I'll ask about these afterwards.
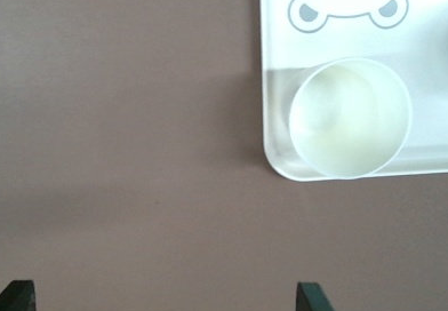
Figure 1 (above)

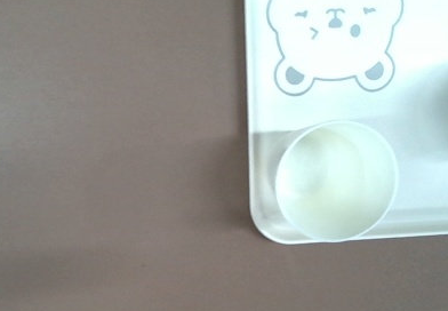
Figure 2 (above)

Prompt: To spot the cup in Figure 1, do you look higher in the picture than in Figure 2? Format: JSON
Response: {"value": "yes"}

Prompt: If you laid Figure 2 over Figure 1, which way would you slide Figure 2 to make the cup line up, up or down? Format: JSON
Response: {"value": "up"}

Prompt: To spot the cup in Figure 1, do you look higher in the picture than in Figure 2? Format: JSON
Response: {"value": "yes"}

